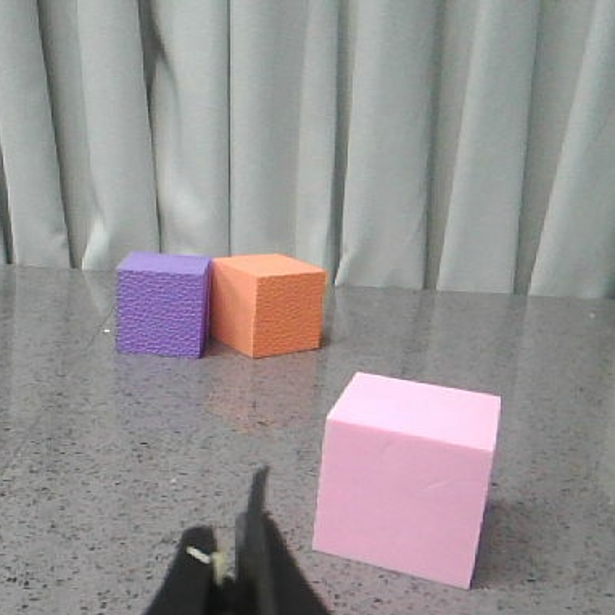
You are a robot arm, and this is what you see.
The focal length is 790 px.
Would the pink cube at pixel x=409, y=443 be too wide to fit between fingers spread 2 centimeters apart? (yes/no) Yes.
If someone slid the purple cube at pixel x=163, y=288 over to the pink cube at pixel x=409, y=443, would it travel up or down in the frame? Down.
Taking the purple cube at pixel x=163, y=288 as the fixed target, in which direction, right or left, must the pink cube at pixel x=409, y=443 travel within the frame? Left.
